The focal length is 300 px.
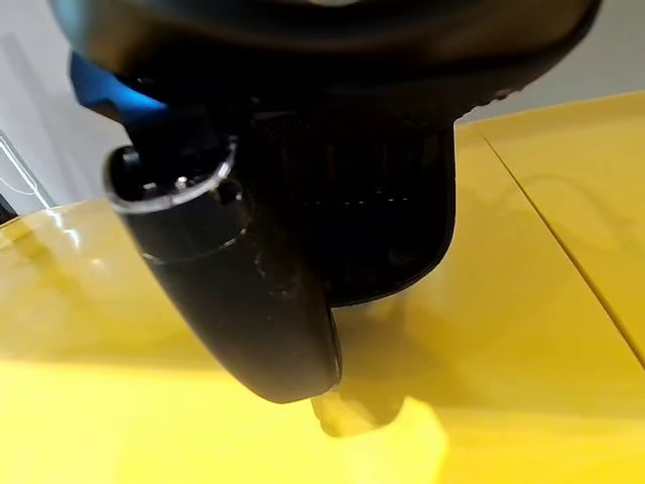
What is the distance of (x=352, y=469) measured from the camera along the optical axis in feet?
0.303

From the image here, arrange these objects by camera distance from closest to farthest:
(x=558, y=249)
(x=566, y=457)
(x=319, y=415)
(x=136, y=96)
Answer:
(x=136, y=96) < (x=566, y=457) < (x=319, y=415) < (x=558, y=249)

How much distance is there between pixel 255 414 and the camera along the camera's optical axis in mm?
111

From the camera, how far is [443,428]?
0.317ft

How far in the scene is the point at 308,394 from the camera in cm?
7.8

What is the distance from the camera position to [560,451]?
0.276 ft

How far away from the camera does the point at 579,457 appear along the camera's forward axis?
8.2cm

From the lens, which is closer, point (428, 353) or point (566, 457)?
point (566, 457)

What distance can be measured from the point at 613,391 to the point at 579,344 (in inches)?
0.75

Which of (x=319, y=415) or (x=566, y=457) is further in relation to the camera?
(x=319, y=415)

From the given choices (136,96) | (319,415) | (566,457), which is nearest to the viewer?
(136,96)

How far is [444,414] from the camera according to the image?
100mm

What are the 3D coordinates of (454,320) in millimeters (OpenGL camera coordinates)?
(56, -29, -129)

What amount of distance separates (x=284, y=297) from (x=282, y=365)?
0.061 feet

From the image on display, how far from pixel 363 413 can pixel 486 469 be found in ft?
0.124

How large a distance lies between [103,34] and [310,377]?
0.072 metres

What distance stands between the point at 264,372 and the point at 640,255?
16.9 centimetres

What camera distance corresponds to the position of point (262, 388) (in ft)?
0.239

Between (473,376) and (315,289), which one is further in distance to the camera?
(473,376)

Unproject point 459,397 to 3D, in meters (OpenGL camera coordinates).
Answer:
(0.047, -0.049, -0.103)

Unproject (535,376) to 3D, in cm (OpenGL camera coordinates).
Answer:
(7.3, -4.2, -10.3)

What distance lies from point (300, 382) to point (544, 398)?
0.265 feet

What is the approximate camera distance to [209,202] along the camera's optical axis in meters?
0.044
